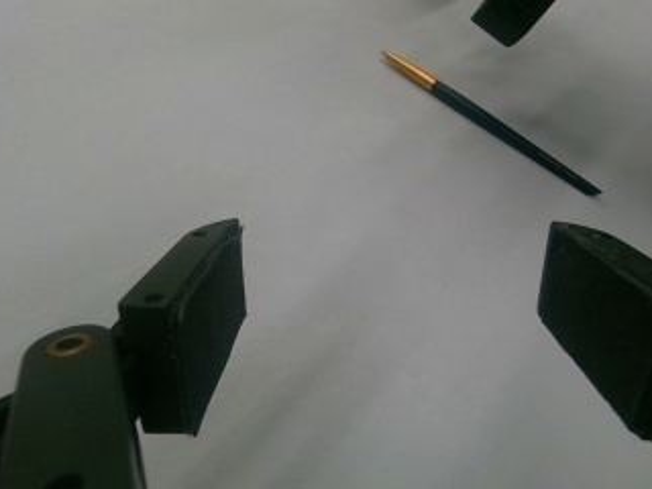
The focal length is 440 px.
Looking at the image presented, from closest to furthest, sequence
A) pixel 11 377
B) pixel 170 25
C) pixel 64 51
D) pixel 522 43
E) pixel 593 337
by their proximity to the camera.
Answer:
pixel 593 337
pixel 11 377
pixel 64 51
pixel 170 25
pixel 522 43

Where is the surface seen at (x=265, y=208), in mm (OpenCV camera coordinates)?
(-26, -16, 197)

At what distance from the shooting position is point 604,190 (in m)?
0.237

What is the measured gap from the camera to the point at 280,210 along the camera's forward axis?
0.197 meters

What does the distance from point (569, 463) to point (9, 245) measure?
21.9 centimetres

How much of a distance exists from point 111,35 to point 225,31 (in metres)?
0.062

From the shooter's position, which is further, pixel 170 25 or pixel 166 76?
pixel 170 25

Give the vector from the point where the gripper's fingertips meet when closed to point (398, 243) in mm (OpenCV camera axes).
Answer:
(17, -2, 85)

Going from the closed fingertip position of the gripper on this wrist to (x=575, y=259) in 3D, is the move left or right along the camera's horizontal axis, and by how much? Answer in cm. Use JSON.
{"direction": "right", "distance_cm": 3.5}

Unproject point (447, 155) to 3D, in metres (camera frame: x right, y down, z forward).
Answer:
(0.065, -0.047, 0.233)

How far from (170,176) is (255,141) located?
4.5 cm

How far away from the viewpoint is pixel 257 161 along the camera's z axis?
0.211 meters

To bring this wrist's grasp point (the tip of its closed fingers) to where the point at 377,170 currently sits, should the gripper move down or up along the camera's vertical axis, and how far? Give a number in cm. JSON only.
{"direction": "up", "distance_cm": 3.9}

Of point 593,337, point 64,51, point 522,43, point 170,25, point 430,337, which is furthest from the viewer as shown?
point 522,43

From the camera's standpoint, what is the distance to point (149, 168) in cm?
20.0

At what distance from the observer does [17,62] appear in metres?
0.225

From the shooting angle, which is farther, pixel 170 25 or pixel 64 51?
pixel 170 25

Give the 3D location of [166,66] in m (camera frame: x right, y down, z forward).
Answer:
(-0.085, -0.095, 0.240)

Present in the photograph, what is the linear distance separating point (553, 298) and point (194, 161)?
164mm

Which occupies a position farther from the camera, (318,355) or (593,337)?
(318,355)

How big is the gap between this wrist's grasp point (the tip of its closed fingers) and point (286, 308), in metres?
0.071

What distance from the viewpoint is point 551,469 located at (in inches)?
5.93

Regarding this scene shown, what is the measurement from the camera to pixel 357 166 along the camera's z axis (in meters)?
0.219

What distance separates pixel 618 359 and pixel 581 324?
0.44 inches

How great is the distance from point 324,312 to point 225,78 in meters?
0.146

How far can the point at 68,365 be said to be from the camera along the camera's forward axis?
66mm

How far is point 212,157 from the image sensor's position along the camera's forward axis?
209mm
